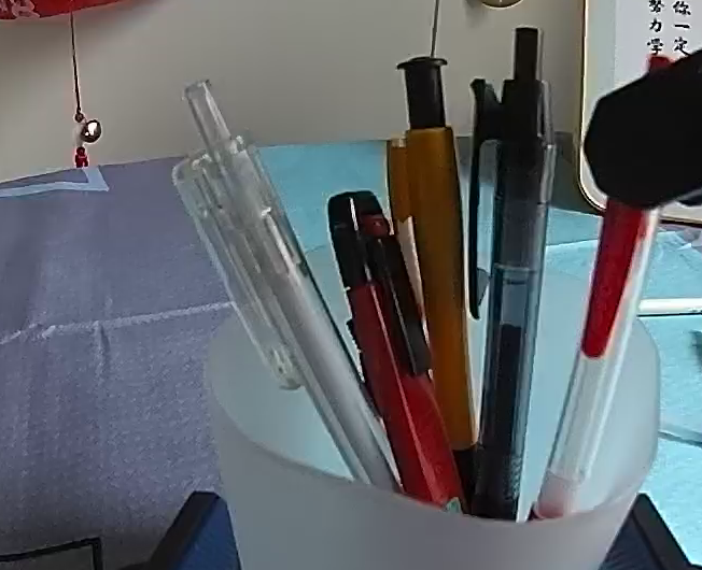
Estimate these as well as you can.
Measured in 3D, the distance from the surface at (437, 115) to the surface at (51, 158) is 59.1cm.
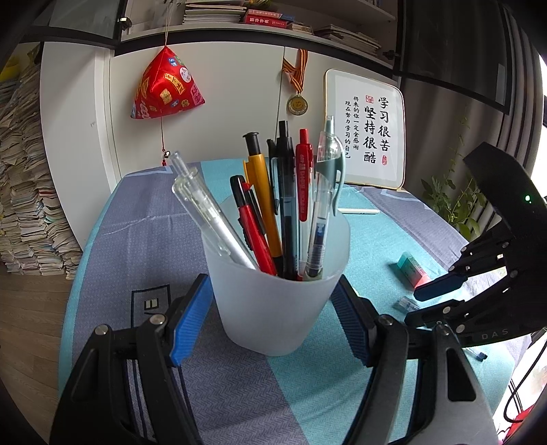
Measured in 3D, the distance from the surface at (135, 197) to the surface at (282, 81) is 52.9cm.
